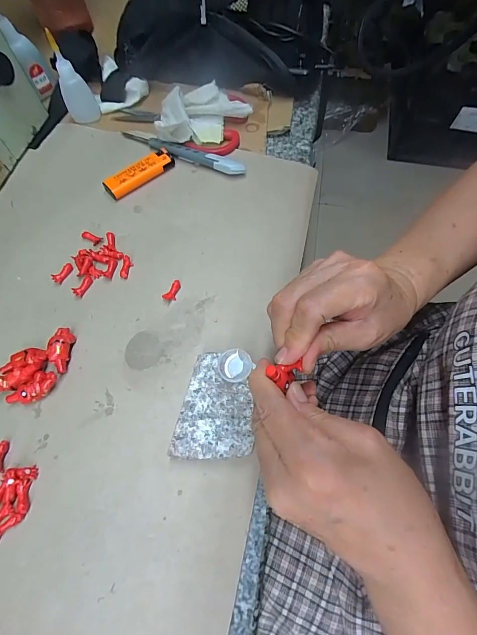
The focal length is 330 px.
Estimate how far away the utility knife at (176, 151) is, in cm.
37.0
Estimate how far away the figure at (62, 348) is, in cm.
28.5
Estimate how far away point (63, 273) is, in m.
0.319
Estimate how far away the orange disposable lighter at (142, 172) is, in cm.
35.8
